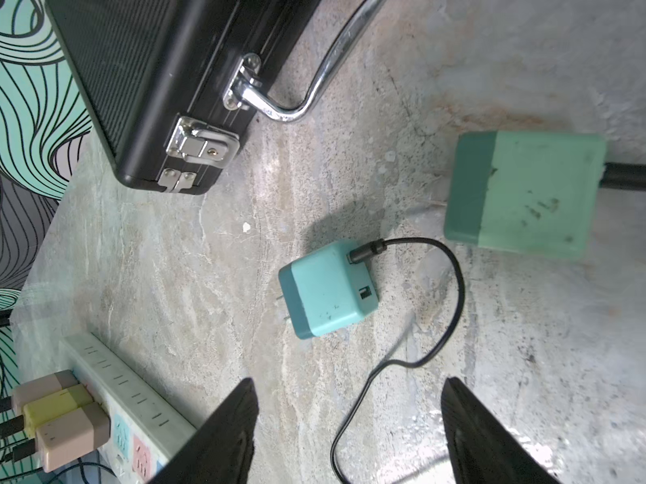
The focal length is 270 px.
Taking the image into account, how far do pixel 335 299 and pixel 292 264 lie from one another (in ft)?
0.104

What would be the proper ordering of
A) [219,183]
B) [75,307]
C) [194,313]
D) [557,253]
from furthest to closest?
[75,307] → [194,313] → [219,183] → [557,253]

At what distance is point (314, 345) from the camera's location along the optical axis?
0.596 feet

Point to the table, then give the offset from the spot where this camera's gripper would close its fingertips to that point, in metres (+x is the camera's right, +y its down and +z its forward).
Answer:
(537, 356), offset (0.086, -0.003, 0.017)

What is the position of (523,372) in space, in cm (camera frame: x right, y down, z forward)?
(9.0, 5.4, 11.5)

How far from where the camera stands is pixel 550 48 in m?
0.105

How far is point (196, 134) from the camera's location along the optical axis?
0.176m

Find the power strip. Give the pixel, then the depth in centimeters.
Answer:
(130, 389), 30.1 centimeters

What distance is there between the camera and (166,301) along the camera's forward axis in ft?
0.937

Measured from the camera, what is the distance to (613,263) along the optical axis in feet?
0.318

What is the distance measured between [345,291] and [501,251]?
0.075 meters

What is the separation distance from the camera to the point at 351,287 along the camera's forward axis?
0.451 feet

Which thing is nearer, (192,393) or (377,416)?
(377,416)

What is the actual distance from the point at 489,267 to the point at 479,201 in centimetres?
3.8

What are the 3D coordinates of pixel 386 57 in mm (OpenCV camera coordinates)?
(36, -95, 147)

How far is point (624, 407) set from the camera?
0.317 ft

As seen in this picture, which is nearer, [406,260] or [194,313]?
[406,260]

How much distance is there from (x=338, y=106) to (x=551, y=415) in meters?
0.180

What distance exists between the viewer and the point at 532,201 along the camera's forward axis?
0.091m
